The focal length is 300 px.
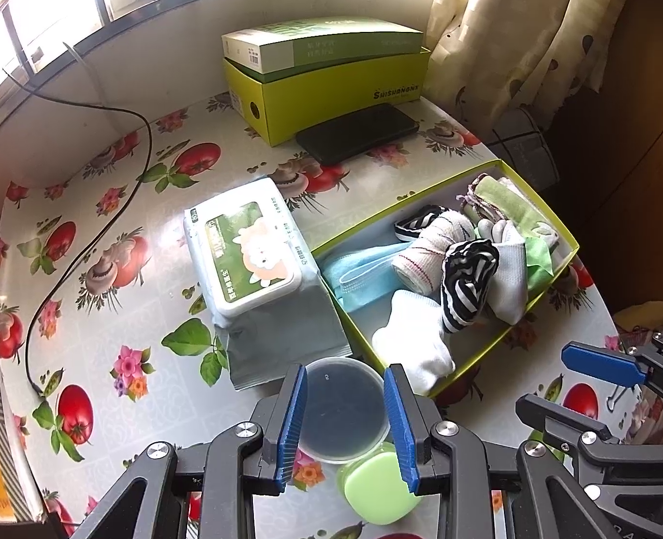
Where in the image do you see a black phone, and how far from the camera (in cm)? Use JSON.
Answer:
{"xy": [360, 132], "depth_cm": 36.5}

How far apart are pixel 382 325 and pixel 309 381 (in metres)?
0.095

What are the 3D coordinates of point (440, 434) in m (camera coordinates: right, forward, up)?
(0.031, 0.071, -0.046)

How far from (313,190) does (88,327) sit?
1.003ft

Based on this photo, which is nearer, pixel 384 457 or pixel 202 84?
pixel 384 457

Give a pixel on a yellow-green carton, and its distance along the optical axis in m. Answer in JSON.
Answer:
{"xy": [335, 89], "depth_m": 0.338}

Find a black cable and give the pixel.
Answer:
[109,225]

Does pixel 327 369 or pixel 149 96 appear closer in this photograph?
pixel 327 369

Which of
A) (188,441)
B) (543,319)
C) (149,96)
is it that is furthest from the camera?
(149,96)

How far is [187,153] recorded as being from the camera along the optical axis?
367mm

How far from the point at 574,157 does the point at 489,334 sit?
81.0 cm

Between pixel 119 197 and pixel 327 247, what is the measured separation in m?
0.318

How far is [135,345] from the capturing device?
0.800 feet

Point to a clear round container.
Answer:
(340, 418)

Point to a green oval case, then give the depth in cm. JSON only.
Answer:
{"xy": [384, 486], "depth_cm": 14.7}

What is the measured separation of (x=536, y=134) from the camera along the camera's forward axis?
0.611 meters

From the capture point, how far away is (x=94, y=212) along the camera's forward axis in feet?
1.064

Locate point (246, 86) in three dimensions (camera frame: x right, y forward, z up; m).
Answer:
(-0.107, 0.314, 0.232)

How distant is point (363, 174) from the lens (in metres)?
0.341

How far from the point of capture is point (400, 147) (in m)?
0.367

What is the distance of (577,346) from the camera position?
0.128 m

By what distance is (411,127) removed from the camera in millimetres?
376
